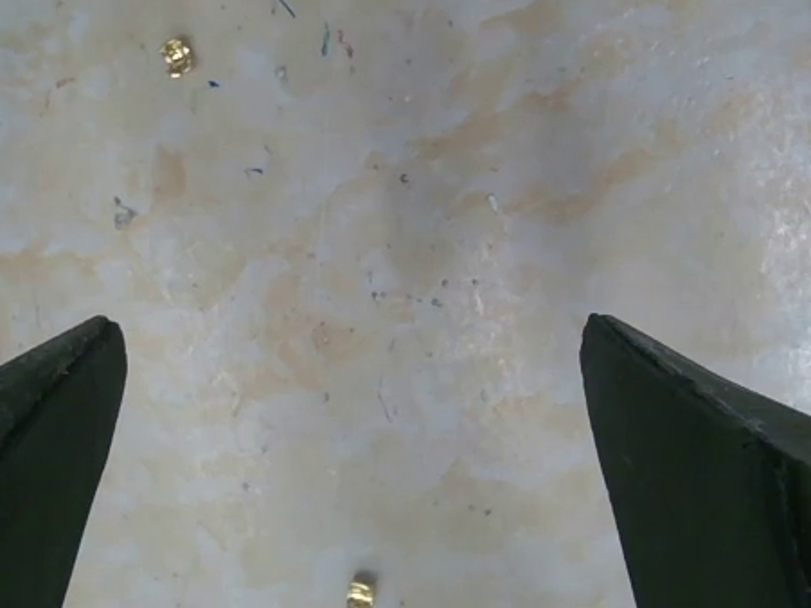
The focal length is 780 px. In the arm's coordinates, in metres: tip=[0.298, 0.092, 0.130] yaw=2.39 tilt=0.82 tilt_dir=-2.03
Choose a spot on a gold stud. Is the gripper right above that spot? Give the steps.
Gold stud: at (173, 53)
Spot straight below the gripper: (459, 257)
Error right in the picture ~ -0.102 m
Error up in the picture ~ 0.070 m
Picture right, in the arm's axes = (cos(yaw), sin(yaw)) = (cos(2.39), sin(2.39)) = (-0.731, 0.683)
Picture up, in the arm's axes = (-sin(yaw), cos(yaw)) = (-0.683, -0.731)
Move = error right * picture right + error up * picture up = -0.102 * (-0.731, 0.683) + 0.070 * (-0.683, -0.731) = (0.027, -0.121) m
New position = tip + move = (0.298, 0.092) + (0.027, -0.121) = (0.325, -0.029) m
Distance to move = sqrt(0.027**2 + (-0.121)**2) = 0.124 m
Lined up (within 0.02 m)? 0.124 >= 0.02, so no
